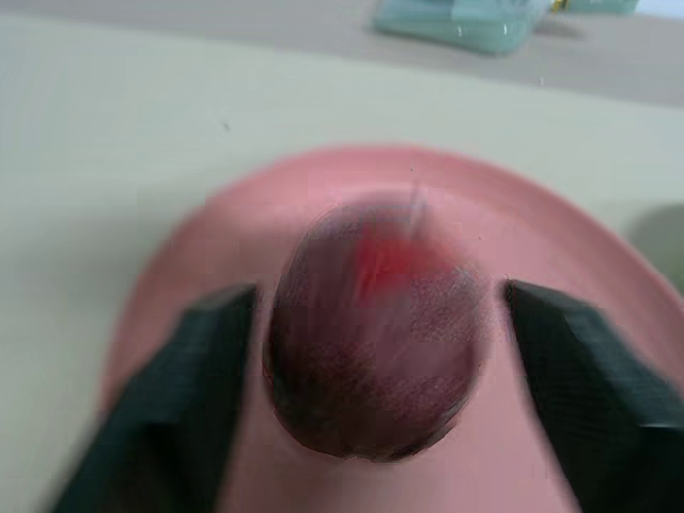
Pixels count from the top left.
Of the two, the surface at x=423, y=162 and the dark red fruit near x=374, y=363, the one nearest the camera is the dark red fruit near x=374, y=363.
The surface at x=277, y=363 sits 91mm from the camera.
Comparing the surface at x=496, y=202 and the surface at x=302, y=267, the more distant object is the surface at x=496, y=202.
In the real scene, the surface at x=198, y=307 and the dark red fruit near x=374, y=363 are separated by 36mm, point to point.
The range from the camera to the surface at x=284, y=333 is 90mm.
The actual distance between the surface at x=423, y=162 and the surface at x=277, y=363 is close to 134mm.
The distance between the camera and the surface at x=198, y=307 comes out to 82mm.
